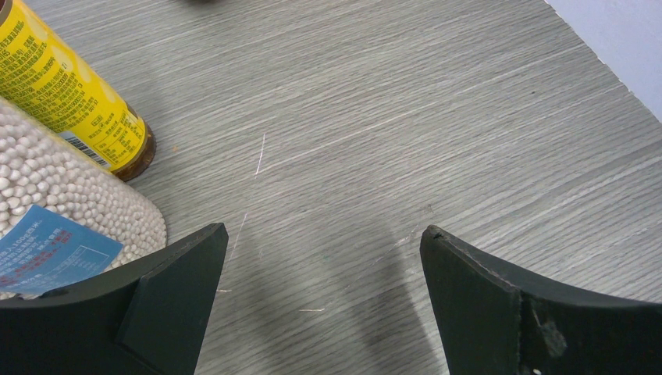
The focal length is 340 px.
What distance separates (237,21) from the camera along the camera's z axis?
0.807 feet

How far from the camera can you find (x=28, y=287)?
0.120m

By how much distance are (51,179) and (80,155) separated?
0.084ft

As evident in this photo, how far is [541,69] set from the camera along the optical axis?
8.87 inches

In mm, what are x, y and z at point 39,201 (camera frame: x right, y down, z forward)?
(-90, 3, 104)

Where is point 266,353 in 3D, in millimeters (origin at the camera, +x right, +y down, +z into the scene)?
(-29, 79, 164)

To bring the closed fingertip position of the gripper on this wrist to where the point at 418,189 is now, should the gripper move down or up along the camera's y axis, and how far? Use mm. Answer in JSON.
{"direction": "up", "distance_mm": 19}

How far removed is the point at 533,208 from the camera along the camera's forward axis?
18.9 cm

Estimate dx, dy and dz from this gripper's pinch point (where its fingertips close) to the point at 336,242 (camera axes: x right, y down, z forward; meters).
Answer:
(0.008, 0.010, 0.034)

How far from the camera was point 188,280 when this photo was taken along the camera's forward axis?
0.112 m

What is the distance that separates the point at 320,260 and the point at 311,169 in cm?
5.4

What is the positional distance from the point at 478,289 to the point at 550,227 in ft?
0.406

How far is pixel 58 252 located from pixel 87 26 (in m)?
0.210

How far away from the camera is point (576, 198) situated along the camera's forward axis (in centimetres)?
19.1

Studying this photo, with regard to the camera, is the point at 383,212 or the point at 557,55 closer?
the point at 383,212

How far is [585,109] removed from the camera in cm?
21.3

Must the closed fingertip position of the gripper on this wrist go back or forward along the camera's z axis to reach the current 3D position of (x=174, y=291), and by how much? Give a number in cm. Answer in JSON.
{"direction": "back", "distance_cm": 4.8}

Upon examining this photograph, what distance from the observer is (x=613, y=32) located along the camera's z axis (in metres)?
0.232

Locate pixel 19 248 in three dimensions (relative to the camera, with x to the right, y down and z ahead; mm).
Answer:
(-96, 18, 105)

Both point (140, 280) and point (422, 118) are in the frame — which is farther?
point (422, 118)

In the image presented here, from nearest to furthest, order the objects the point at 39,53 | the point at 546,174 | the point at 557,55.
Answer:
the point at 39,53
the point at 546,174
the point at 557,55

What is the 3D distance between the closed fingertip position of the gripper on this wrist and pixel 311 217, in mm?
40

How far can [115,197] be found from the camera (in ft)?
0.471

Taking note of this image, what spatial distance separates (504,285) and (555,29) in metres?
0.242

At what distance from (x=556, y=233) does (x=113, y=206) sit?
220 mm

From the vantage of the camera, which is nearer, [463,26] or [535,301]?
[535,301]

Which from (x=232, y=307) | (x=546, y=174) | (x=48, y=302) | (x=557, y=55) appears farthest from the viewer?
(x=557, y=55)
